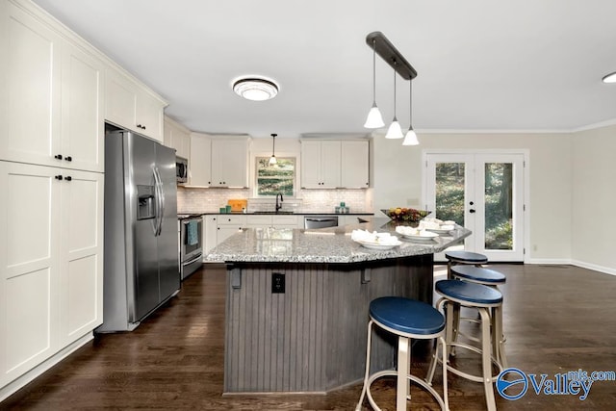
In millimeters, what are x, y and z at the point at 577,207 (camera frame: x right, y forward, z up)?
(4569, 4457, -33)

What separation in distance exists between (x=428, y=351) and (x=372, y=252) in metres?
1.25

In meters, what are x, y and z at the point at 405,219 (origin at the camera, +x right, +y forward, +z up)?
(1.08, 2.90, -0.16)

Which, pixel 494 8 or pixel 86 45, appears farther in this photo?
pixel 86 45

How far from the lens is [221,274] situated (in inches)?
161

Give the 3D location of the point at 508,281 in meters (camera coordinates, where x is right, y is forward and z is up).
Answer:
(2.82, 3.68, -1.07)

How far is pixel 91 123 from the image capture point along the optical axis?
208 centimetres

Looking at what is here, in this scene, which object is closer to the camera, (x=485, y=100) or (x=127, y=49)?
(x=127, y=49)

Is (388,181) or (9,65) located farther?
(388,181)

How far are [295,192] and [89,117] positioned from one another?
362 centimetres

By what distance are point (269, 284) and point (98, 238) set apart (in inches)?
63.7

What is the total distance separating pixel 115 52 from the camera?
2.15 metres

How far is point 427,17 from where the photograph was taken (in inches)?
68.0

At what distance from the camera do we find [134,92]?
2.57 metres

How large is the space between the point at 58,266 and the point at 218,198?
352 cm

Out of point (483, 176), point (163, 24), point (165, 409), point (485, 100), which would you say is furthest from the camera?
point (483, 176)

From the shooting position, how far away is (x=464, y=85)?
9.03 ft

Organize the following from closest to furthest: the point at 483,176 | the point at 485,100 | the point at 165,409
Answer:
the point at 165,409 < the point at 485,100 < the point at 483,176

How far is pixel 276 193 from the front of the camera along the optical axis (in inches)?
209

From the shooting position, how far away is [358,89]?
287 centimetres

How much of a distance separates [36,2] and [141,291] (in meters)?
2.18

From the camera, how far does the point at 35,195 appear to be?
1645 mm

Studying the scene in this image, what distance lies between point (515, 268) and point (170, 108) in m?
5.84
